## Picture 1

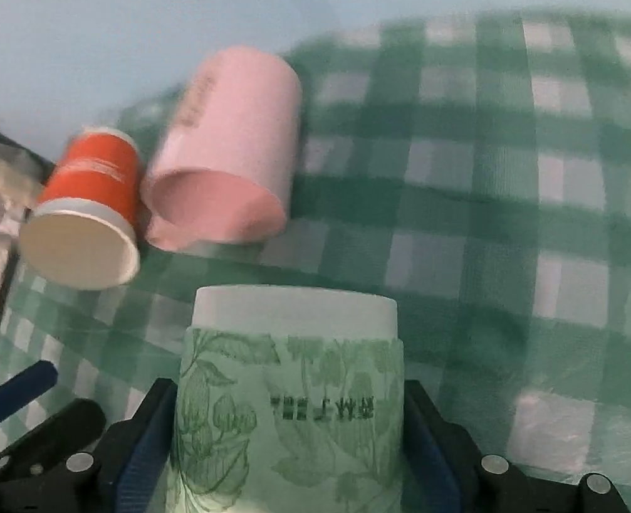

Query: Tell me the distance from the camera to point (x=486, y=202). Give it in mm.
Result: About 172mm.
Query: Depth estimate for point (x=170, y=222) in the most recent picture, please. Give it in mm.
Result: About 208mm.
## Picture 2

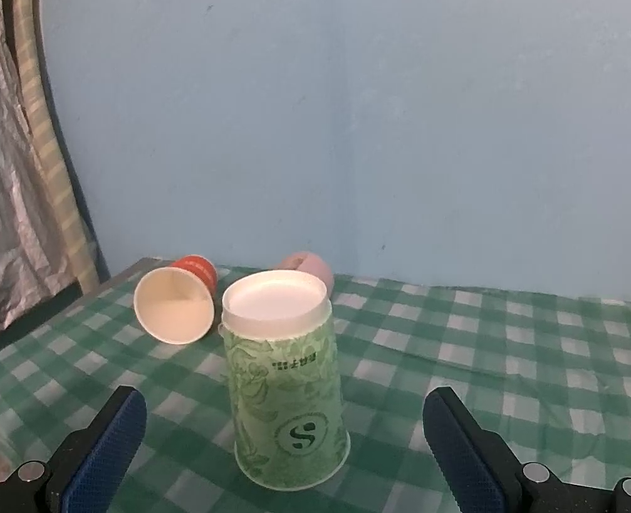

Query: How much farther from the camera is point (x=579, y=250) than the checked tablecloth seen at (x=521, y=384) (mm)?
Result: About 102mm.
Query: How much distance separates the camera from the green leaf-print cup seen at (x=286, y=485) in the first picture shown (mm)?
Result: About 75mm.
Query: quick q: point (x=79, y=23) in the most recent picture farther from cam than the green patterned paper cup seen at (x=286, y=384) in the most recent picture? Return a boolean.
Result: True
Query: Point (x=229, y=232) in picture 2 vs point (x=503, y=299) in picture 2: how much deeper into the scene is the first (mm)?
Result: About 120mm.
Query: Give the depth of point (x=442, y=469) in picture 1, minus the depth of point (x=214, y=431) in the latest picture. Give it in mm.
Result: -201mm.
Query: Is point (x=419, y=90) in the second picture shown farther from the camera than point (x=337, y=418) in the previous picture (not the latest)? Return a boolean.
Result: True
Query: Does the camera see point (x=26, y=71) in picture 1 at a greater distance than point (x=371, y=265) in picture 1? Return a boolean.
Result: True
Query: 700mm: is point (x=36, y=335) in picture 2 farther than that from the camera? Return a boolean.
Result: False
